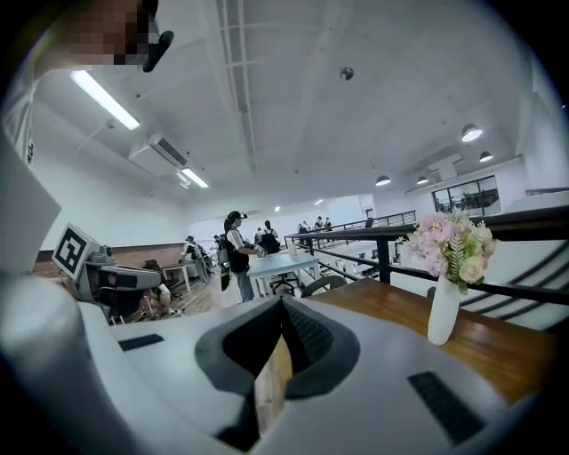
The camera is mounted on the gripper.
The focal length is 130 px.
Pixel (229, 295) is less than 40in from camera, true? No
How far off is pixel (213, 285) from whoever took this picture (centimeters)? That's 344.8cm.
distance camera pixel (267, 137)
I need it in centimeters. It's about 288.4cm away.
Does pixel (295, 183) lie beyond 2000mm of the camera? Yes
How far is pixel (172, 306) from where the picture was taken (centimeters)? Approximately 210.0cm.
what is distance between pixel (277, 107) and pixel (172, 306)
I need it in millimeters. That's roughly 4580mm.
